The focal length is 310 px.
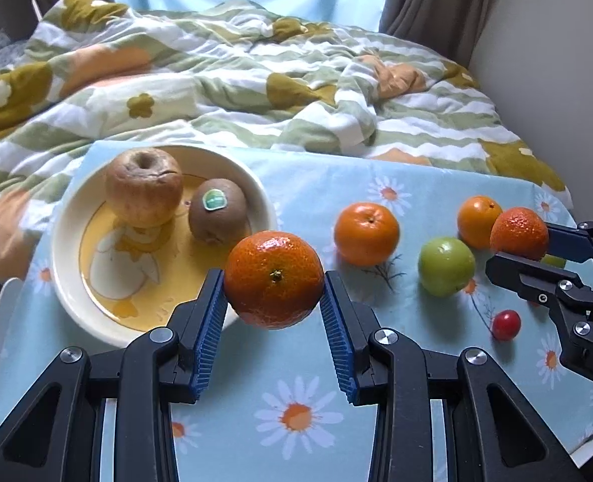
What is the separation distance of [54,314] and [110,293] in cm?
6.3

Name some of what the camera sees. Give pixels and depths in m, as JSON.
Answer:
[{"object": "stickered kiwi", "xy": [218, 211], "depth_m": 0.236}, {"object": "green apple", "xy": [447, 266], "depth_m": 0.237}, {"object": "cherry tomato", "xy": [506, 324], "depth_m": 0.238}, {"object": "floral quilt", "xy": [226, 83], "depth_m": 0.640}, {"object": "mandarin", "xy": [273, 280], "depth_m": 0.101}, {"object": "plate", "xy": [75, 278], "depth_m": 0.212}]

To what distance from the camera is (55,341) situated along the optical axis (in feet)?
0.635

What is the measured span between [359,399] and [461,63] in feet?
5.072

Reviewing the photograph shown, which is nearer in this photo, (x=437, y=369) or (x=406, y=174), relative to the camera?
(x=437, y=369)

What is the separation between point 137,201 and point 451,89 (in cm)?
99.8

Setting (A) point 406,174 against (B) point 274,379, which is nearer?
(B) point 274,379

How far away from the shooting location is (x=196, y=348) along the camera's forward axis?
0.257 ft

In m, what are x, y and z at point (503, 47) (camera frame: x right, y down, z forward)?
(0.853, -0.720, 0.845)

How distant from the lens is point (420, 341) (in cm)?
24.6

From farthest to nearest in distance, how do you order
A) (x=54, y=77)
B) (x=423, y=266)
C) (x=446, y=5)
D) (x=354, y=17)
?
(x=354, y=17)
(x=446, y=5)
(x=54, y=77)
(x=423, y=266)

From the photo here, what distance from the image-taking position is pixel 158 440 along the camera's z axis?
0.048m

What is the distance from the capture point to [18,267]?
0.420 m

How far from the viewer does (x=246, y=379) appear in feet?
0.705

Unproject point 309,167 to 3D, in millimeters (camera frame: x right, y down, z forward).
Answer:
(15, -81, 334)

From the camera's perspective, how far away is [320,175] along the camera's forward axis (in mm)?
329

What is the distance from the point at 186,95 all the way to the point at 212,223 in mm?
515

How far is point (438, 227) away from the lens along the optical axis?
31.4 cm
